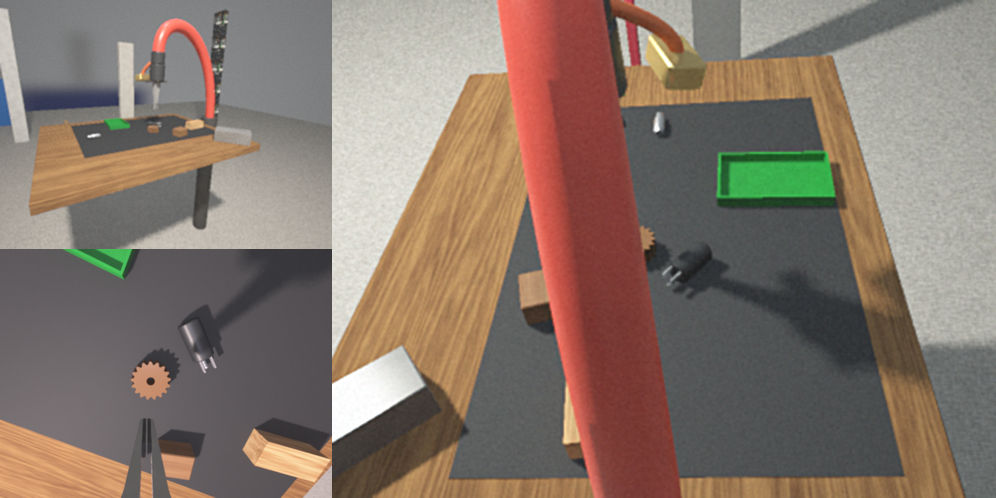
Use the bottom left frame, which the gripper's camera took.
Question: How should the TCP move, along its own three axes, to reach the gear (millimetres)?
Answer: 4 right, 3 up and 77 forward

